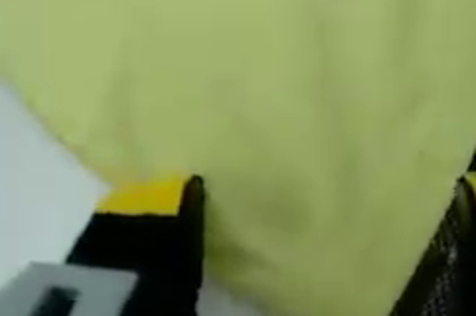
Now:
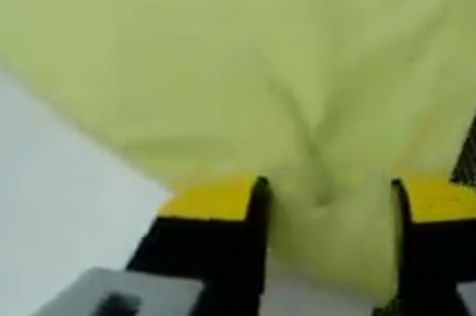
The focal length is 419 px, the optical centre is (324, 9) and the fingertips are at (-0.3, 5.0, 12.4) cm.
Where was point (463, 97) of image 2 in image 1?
[451, 163]
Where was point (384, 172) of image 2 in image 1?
[366, 224]
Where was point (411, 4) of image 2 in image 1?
[409, 63]
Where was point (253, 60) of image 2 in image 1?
[246, 99]
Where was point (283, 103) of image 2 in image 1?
[272, 147]
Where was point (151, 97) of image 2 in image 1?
[138, 122]
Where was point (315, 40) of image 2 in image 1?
[310, 87]
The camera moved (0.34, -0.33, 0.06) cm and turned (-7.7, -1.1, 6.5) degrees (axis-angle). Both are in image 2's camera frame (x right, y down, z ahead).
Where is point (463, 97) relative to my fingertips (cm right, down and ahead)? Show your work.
Match in image 1: (451, 163)
Lens distortion: too large to triangulate
Depth by eye ≈ 14.6 cm
Right of the camera ≈ 5.1 cm
Down from the camera ≈ 3.3 cm
Offset = (right, down, depth) - fingertips = (5.1, 3.3, 14.6) - (-0.3, 5.0, 12.4) = (5.4, -1.7, 2.2) cm
Is that point where the fingertips would close? no
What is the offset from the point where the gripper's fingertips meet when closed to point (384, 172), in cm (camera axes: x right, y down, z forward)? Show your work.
Match in image 1: (366, 224)
Lens distortion: too large to triangulate
Depth by eye ≈ 13.1 cm
Right of the camera ≈ 2.0 cm
Down from the camera ≈ 5.4 cm
Offset = (right, down, depth) - fingertips = (2.0, 5.4, 13.1) - (-0.3, 5.0, 12.4) = (2.3, 0.4, 0.7) cm
Is that point where the fingertips would close? maybe
